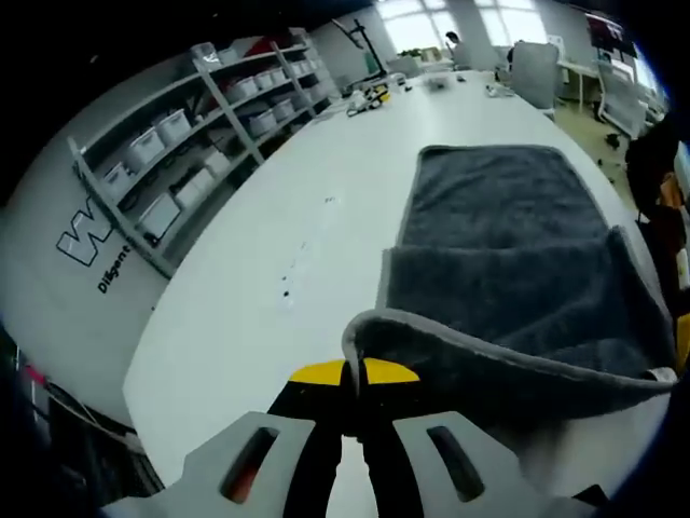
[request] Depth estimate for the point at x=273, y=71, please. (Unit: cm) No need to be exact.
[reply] Looks like 232 cm.
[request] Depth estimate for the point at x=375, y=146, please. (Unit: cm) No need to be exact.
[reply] Looks like 57 cm.
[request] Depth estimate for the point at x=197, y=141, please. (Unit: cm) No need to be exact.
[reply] Looks like 207 cm.
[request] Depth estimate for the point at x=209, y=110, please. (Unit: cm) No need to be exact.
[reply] Looks like 210 cm.
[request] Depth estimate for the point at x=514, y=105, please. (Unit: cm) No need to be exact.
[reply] Looks like 48 cm.
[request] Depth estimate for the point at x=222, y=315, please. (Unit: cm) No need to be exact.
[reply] Looks like 37 cm.
